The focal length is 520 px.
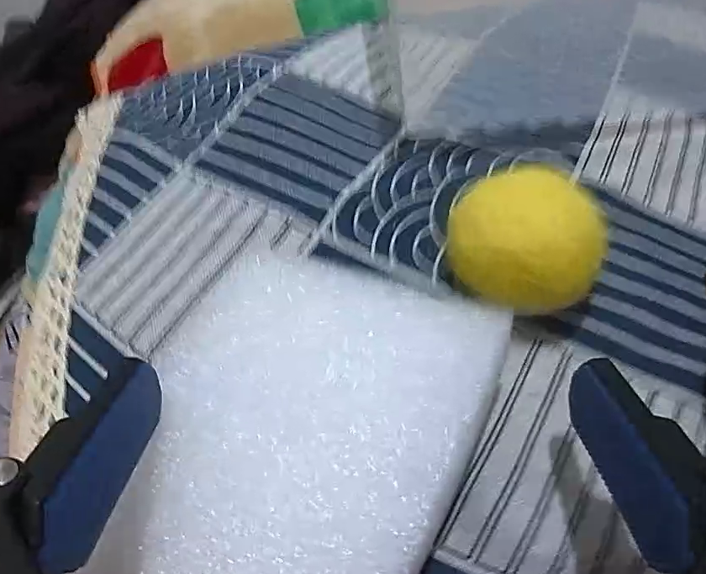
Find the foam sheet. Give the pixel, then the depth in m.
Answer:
(282, 468), 0.122 m

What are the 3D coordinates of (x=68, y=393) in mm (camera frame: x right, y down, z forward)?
(-95, 39, 153)

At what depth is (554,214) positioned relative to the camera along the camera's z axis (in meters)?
0.136

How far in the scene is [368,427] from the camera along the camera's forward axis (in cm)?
12.7

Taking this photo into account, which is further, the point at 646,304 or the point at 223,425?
the point at 646,304

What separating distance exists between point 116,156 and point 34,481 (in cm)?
18.6

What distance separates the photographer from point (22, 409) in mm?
151

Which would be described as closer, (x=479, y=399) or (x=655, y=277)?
(x=479, y=399)

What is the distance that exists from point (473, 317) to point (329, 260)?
2.24 inches

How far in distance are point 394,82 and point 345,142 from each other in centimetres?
3.2

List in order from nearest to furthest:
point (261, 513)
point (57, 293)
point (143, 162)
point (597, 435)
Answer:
point (597, 435)
point (261, 513)
point (57, 293)
point (143, 162)

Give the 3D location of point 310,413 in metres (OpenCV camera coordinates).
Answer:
(-0.011, 0.033, 0.130)

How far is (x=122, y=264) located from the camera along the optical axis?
18.4 cm

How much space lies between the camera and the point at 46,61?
56.6 cm

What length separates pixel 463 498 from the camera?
127 mm

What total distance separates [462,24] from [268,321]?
0.395 ft

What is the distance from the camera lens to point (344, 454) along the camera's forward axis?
0.124 m

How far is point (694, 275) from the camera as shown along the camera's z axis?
15.9 cm

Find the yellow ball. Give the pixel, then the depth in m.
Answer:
(526,239), 0.136 m
